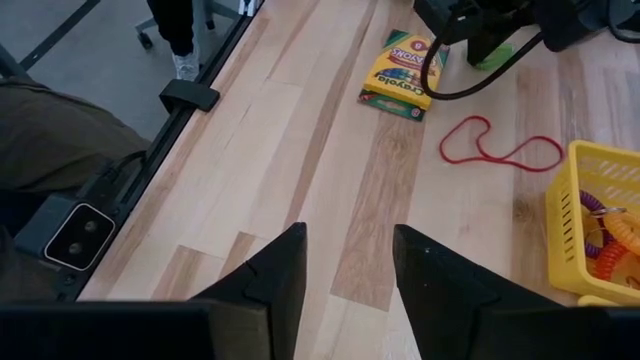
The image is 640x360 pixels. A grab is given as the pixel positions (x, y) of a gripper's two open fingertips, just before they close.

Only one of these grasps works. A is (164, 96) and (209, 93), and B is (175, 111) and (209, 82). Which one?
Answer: B

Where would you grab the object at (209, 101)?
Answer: [[178, 112], [202, 80]]

